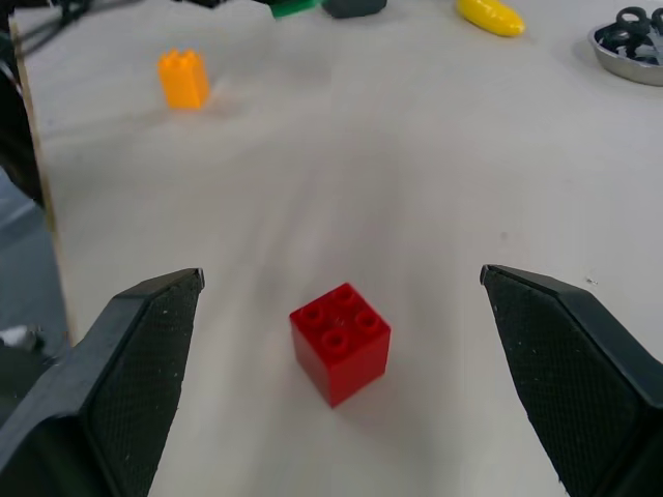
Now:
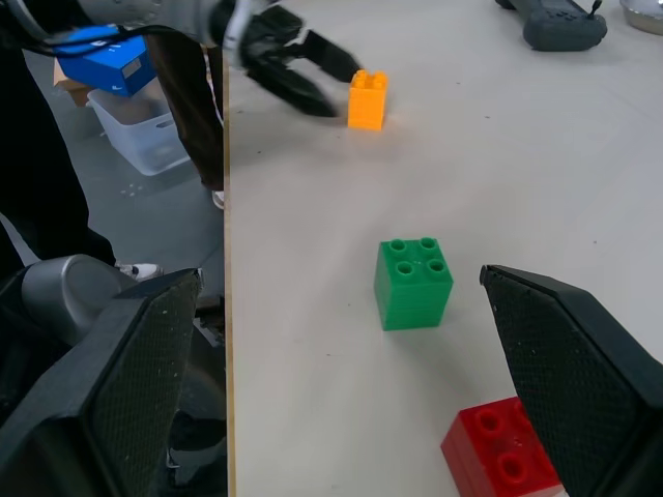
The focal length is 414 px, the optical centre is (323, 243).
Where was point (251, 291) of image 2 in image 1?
[93, 281]
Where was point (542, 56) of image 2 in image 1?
[340, 23]
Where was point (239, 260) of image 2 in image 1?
[75, 256]
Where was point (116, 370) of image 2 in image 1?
on the gripper
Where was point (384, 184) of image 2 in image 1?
[214, 155]
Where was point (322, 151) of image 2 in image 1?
[147, 139]
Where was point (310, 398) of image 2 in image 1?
hidden
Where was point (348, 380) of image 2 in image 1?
[206, 329]
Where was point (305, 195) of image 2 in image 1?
[135, 182]
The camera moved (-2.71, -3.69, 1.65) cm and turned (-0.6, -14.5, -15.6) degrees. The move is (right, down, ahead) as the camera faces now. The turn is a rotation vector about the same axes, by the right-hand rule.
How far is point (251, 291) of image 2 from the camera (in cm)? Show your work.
Match in image 1: (93, 281)
Lens distortion: small
Corrected for the turn = (93, 281) rotated by (0.6, 14.5, 15.6) degrees = (214, 229)
Disparity in y = 229 − 291 = -62 px
Pixels from centre = 229 − 243 = -14 px
Depth = (focal length × move down − pixels from centre × move ahead) / disparity = (414 × (-3.69) − (-14) × 1.65) / (-62) = (-1527.66 − (-23.1)) / (-62) = -1504.56 / (-62) = 24.3 cm
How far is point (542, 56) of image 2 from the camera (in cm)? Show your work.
Match in image 1: (340, 23)
Lens distortion: small
Corrected for the turn = (340, 23) rotated by (0.6, 14.5, 15.6) degrees = (512, 32)
Disparity in x = 512 − 542 = -30 px
Pixels from centre = 512 − 323 = 189 px
Depth = (focal length × move right − pixels from centre × move ahead) / disparity = (414 × (-2.71) − 189 × 1.65) / (-30) = (-1121.94 − 311.85) / (-30) = -1433.79 / (-30) = 47.8 cm
